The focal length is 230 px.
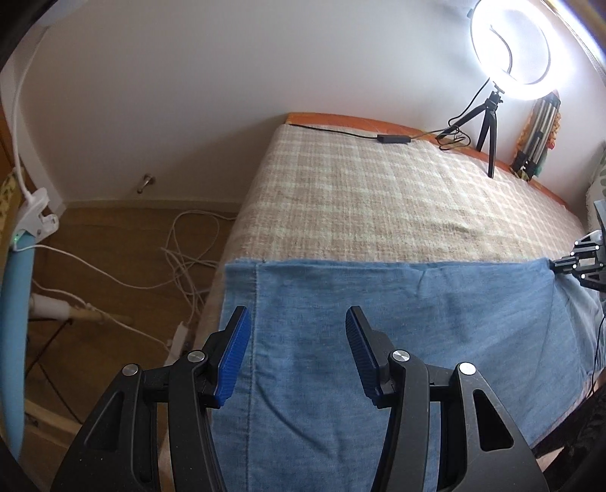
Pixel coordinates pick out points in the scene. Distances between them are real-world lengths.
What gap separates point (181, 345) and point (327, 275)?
375 millimetres

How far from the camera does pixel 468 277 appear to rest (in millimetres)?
191

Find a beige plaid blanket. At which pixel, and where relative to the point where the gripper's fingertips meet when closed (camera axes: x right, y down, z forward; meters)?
(379,197), offset (0.095, -0.101, 0.133)

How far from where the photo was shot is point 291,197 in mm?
257

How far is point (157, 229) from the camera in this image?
649 millimetres

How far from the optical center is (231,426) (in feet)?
0.394

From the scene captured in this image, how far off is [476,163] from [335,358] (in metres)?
0.475

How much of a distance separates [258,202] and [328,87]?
336 millimetres

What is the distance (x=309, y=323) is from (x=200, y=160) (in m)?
0.573

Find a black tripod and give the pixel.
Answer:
(489, 125)

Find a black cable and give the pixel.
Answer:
[390, 138]

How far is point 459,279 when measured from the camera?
190mm

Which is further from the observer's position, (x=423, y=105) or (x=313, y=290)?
(x=423, y=105)

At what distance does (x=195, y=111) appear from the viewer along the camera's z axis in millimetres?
443

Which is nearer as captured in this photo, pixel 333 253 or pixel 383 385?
pixel 383 385

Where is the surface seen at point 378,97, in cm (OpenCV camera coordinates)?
(16.4, -33.0, 39.3)

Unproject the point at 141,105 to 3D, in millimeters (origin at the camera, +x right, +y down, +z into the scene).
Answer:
(-416, -384, 404)

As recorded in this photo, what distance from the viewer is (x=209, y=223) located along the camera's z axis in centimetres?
67.3

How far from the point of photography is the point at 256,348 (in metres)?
0.157

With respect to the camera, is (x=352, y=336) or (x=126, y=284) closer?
(x=352, y=336)
